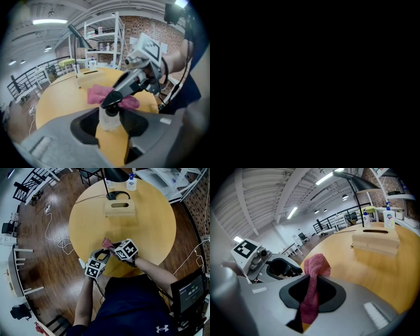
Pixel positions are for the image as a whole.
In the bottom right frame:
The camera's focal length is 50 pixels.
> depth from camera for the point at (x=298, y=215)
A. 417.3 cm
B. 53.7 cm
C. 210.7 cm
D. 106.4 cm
A
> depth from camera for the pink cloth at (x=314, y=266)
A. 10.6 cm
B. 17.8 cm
A
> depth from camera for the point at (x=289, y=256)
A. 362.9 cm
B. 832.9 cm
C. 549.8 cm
A
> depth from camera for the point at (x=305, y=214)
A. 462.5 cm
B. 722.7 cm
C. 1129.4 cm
A
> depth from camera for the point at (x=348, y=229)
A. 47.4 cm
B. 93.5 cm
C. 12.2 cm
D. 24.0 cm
A
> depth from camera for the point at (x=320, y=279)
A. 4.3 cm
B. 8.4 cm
B
